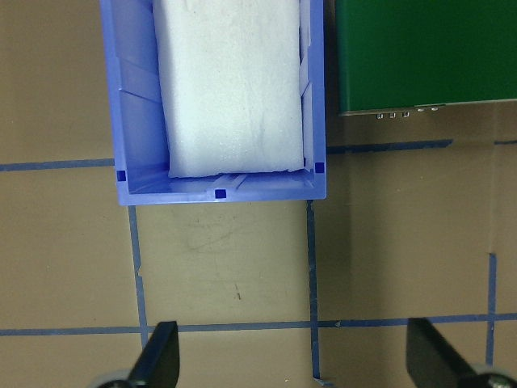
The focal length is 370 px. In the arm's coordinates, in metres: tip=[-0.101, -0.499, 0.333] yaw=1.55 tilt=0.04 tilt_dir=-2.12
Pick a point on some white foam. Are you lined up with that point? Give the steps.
White foam: at (229, 52)
Where the gripper would land: (280, 214)
Offset right in the picture ~ -0.058 m
Offset up in the picture ~ 0.199 m
Picture right, in the arm's axes = (cos(yaw), sin(yaw)) = (cos(1.55), sin(1.55)) = (0.021, 1.000)
Picture up, in the arm's axes = (-sin(yaw), cos(yaw)) = (-1.000, 0.021)
Move = offset right * picture right + offset up * picture up = -0.058 * (0.021, 1.000) + 0.199 * (-1.000, 0.021) = (-0.200, -0.054) m
New position = tip + move = (-0.101, -0.499) + (-0.200, -0.054) = (-0.301, -0.553) m
Length of the move = sqrt((-0.200)**2 + (-0.054)**2) = 0.207 m
Lined up (within 0.02 m)? 0.207 >= 0.02, so no
